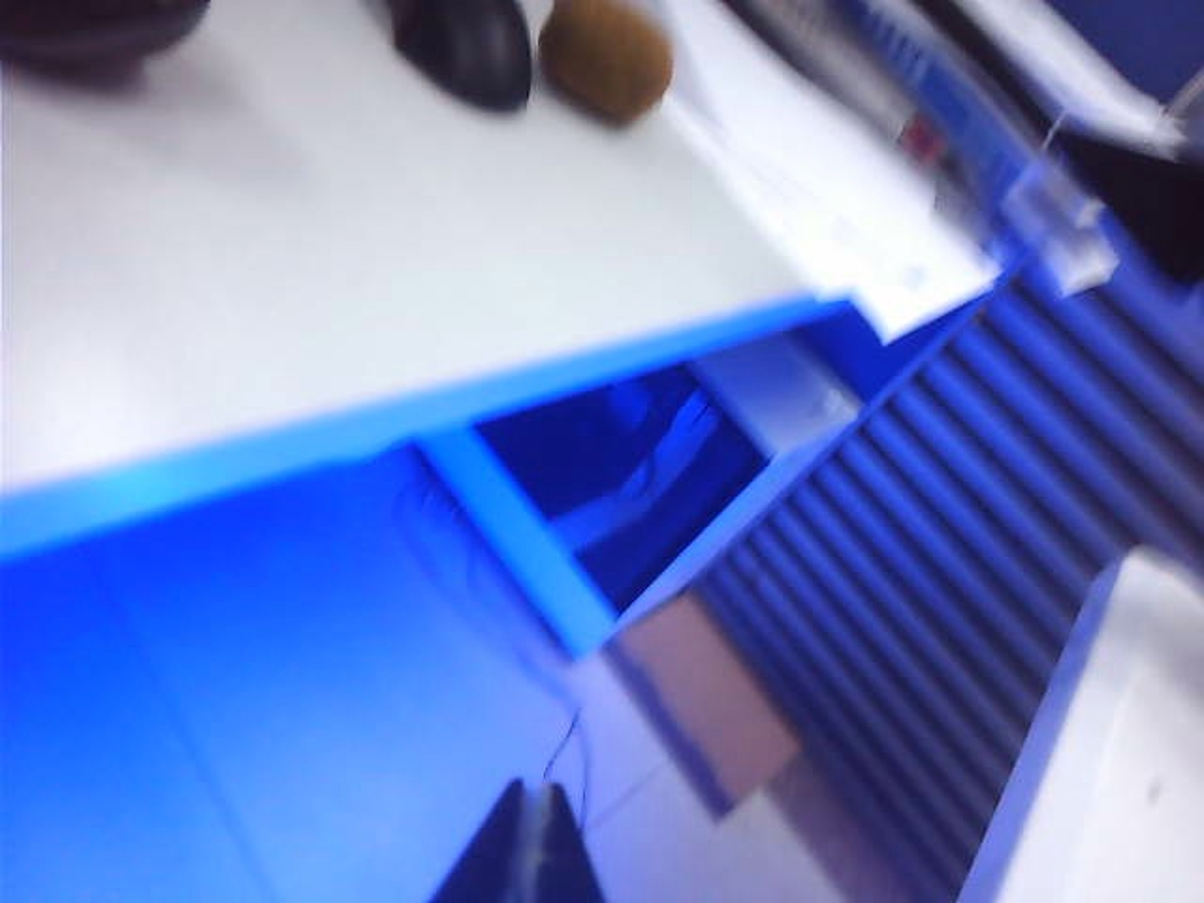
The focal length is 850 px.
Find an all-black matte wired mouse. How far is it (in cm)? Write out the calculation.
Position in the image: (471, 46)
Edge pixels: (405, 55), (531, 55)
Apparent span = 531 - 405 = 126 px
Actual span ≈ 5.7 cm
Distance = focal length × actual span / apparent span = 850 × 5.7 / 126 = 38.5 cm
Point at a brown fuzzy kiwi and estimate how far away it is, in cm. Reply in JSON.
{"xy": [604, 51], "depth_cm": 42.1}
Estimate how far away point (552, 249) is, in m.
0.352
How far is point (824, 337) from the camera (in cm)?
93.2
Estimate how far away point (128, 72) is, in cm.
28.5
